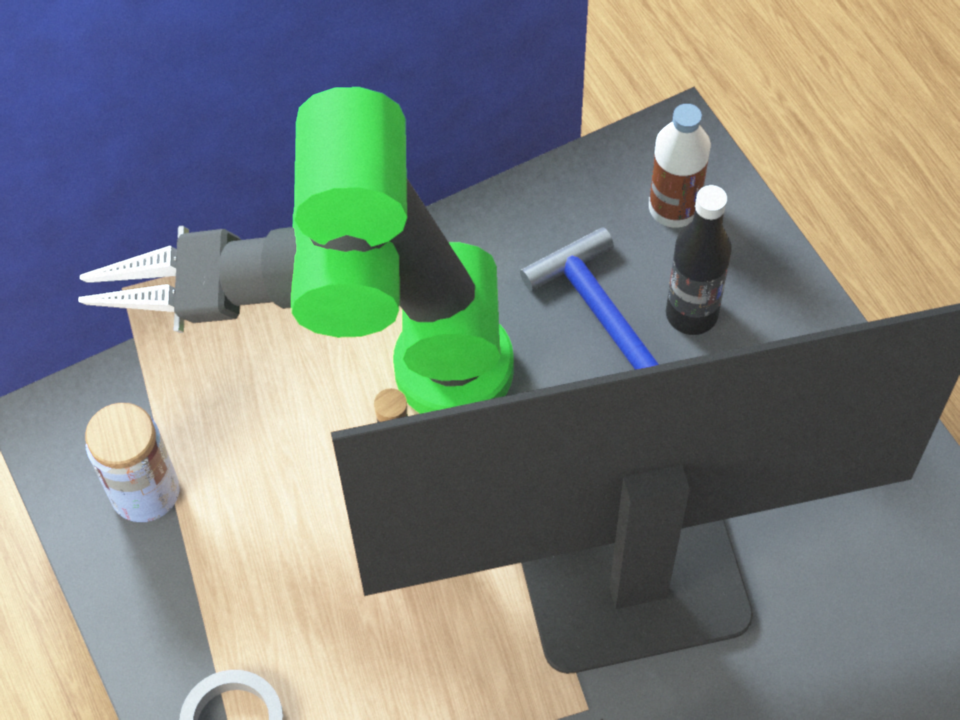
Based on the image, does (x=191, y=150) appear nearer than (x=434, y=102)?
Yes

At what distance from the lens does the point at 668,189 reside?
6.565ft

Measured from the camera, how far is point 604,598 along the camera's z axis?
1.833 meters

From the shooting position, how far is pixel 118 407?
1797 millimetres

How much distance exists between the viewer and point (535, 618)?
1.826m

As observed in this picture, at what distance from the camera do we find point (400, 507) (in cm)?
155.7

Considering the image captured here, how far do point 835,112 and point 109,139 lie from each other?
4.609 feet

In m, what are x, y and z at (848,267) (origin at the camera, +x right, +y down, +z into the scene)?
(0.603, -0.151, 2.901)

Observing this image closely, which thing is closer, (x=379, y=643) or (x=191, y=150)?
(x=379, y=643)

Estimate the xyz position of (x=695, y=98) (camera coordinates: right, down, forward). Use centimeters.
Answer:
(26.2, -31.7, 215.3)

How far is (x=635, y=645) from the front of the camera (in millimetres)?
1808

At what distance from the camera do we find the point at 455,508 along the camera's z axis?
1.584 m

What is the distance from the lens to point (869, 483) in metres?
1.751

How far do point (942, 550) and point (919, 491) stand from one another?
0.070 metres

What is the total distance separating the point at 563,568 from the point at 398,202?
47.5 cm

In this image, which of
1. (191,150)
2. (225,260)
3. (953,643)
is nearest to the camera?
(225,260)

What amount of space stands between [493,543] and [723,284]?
17.25 inches
